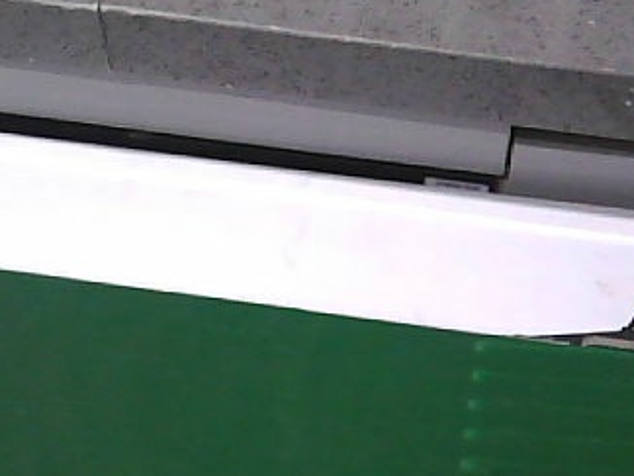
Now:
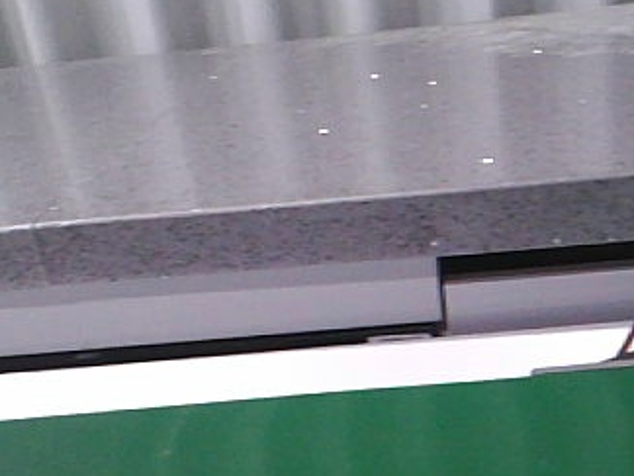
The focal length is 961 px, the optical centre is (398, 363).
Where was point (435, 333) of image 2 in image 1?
[493, 188]
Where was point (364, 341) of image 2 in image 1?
[421, 182]
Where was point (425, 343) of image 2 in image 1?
[482, 201]
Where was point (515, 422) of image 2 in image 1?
[560, 400]
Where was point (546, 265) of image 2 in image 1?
[623, 145]
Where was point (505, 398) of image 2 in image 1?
[555, 366]
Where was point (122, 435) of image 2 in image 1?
[185, 327]
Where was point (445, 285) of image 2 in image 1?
[514, 144]
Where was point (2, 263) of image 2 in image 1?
[63, 38]
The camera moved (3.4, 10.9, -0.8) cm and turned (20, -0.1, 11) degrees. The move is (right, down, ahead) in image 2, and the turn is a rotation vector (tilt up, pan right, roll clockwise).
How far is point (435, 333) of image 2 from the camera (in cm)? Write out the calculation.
In image 1: (493, 188)
Lens distortion: small
With the camera's turn undone = (493, 188) rotated by (-20, 0.1, -11) degrees = (492, 510)
Shift in y = 510 - 333 = 177 px
Pixels from centre = 510 - 363 = 147 px
Depth = (focal length * move down - pixels from centre * move ahead) / shift = (961 * 10.9 - 147 * (-0.8)) / 177 = (10474.9 - (-117.6)) / 177 = 10592.5 / 177 = 59.8 cm
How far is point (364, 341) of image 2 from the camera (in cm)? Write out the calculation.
In image 1: (421, 182)
Lens distortion: small
With the camera's turn undone = (421, 182) rotated by (-20, 0.1, -11) degrees = (420, 518)
Shift in y = 518 - 341 = 177 px
Pixels from centre = 518 - 363 = 155 px
Depth = (focal length * move down - pixels from centre * move ahead) / shift = (961 * 10.9 - 155 * (-0.8)) / 177 = (10474.9 - (-124)) / 177 = 10598.9 / 177 = 59.9 cm
